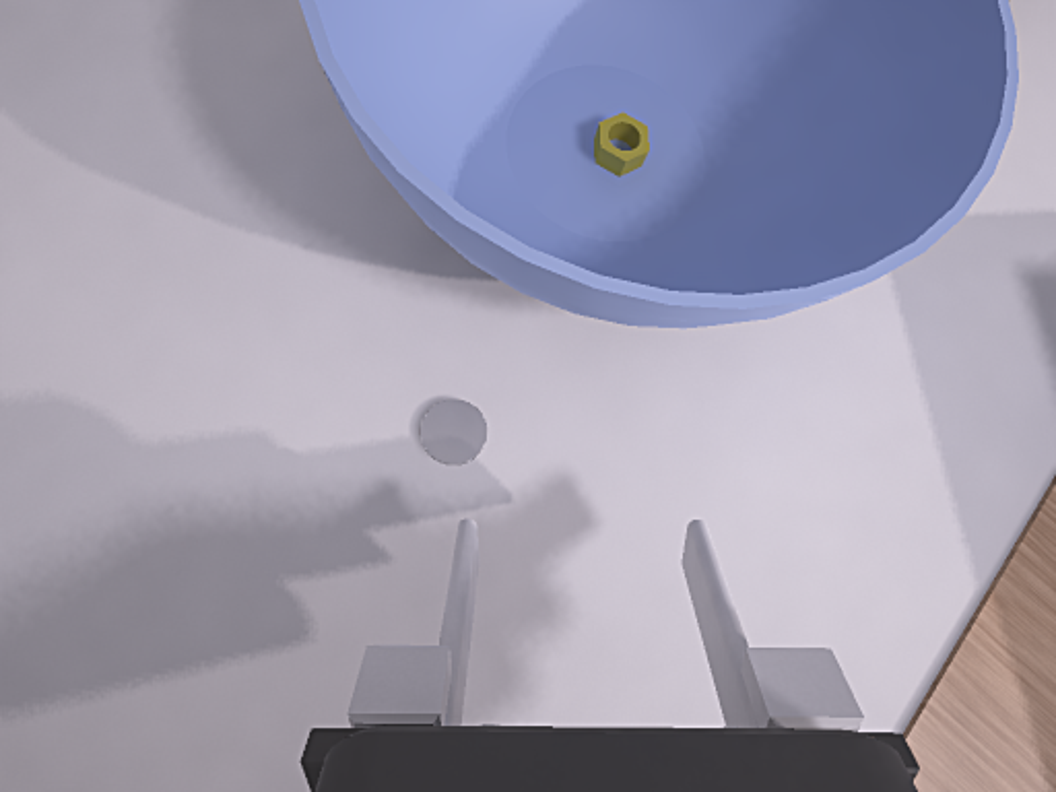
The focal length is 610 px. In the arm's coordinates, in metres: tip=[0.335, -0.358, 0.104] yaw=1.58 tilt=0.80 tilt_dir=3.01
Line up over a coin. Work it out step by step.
Coin: at (452, 432)
Where the gripper would land if lowered straight down: (560, 543)
Offset right in the image ≈ -0.032 m
Offset up in the image ≈ 0.031 m
Image right, in the arm's axes = (cos(yaw), sin(yaw)) = (cos(1.58), sin(1.58)) = (-0.009, 1.000)
Image up, in the arm's axes = (-sin(yaw), cos(yaw)) = (-1.000, -0.009)
Move = offset right × image right + offset up × image up = -0.032 × (-0.009, 1.000) + 0.031 × (-1.000, -0.009) = (-0.031, -0.032) m
New position = tip + move = (0.335, -0.358) + (-0.031, -0.032) = (0.304, -0.390) m
Distance to move = √((-0.031)² + (-0.032)²) = 0.045 m
Lined up to begin with (within 0.02 m)? 0.045 ≥ 0.02, so no
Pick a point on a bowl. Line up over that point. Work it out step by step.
Bowl: at (731, 114)
Where the gripper would land if lowered straight down: (560, 543)
Offset right in the image ≈ 0.059 m
Offset up in the image ≈ 0.143 m
Image right, in the arm's axes = (cos(yaw), sin(yaw)) = (cos(1.58), sin(1.58)) = (-0.009, 1.000)
Image up, in the arm's axes = (-sin(yaw), cos(yaw)) = (-1.000, -0.009)
Move = offset right × image right + offset up × image up = 0.059 × (-0.009, 1.000) + 0.143 × (-1.000, -0.009) = (-0.144, 0.058) m
New position = tip + move = (0.335, -0.358) + (-0.144, 0.058) = (0.191, -0.300) m
Distance to move = √((-0.144)² + 0.058²) = 0.155 m
Lined up to begin with (within 0.02 m)? 0.155 ≥ 0.02, so no
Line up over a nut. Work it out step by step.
Nut: at (625, 135)
Where the gripper would land if lowered straight down: (560, 543)
Offset right in the image ≈ 0.022 m
Offset up in the image ≈ 0.132 m
Image right, in the arm's axes = (cos(yaw), sin(yaw)) = (cos(1.58), sin(1.58)) = (-0.009, 1.000)
Image up, in the arm's axes = (-sin(yaw), cos(yaw)) = (-1.000, -0.009)
Move = offset right × image right + offset up × image up = 0.022 × (-0.009, 1.000) + 0.132 × (-1.000, -0.009) = (-0.132, 0.021) m
New position = tip + move = (0.335, -0.358) + (-0.132, 0.021) = (0.203, -0.337) m
Distance to move = √((-0.132)² + 0.021²) = 0.134 m
Lined up to begin with (within 0.02 m)? 0.134 ≥ 0.02, so no
